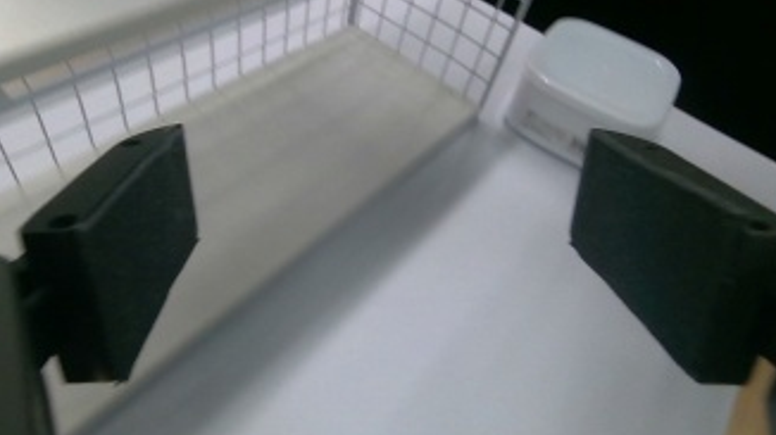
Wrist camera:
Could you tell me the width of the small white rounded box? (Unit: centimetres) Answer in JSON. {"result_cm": 10.9}
